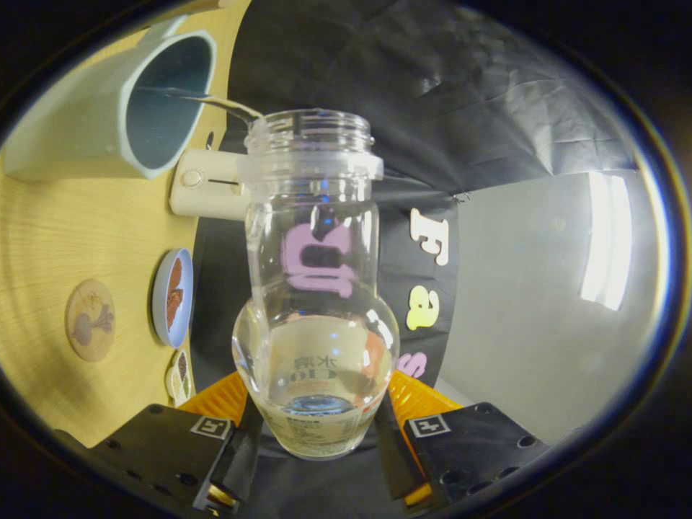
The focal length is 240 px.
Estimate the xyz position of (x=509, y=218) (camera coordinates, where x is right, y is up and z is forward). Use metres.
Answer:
(1.165, 0.338, 1.355)

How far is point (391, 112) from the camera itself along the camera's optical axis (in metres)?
0.73

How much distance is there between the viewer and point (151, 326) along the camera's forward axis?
274mm

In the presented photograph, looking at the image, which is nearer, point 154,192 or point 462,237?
point 154,192

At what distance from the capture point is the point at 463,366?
142.9cm

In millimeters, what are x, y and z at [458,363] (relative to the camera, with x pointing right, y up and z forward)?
(866, -877, 1474)

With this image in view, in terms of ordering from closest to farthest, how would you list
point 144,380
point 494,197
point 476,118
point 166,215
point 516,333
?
point 144,380, point 166,215, point 476,118, point 516,333, point 494,197

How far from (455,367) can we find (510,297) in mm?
727

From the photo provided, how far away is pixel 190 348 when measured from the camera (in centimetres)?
66.0

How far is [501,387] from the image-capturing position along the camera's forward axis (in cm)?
114.3

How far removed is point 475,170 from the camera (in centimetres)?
115.6

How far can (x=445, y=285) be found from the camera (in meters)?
1.41

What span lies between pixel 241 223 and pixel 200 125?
0.52 m

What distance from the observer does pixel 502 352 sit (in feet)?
4.05

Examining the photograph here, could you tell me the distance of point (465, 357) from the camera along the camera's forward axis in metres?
1.44

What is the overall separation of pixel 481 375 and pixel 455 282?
821 millimetres

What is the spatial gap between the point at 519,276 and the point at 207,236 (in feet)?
5.77

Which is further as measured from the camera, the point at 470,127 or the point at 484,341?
the point at 484,341

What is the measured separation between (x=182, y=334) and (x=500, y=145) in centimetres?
151.2

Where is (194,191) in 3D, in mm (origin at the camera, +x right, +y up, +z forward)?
(-242, 131, 312)

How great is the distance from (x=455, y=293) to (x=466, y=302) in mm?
204

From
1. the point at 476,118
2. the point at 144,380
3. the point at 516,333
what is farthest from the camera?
the point at 516,333

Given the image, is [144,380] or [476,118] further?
[476,118]
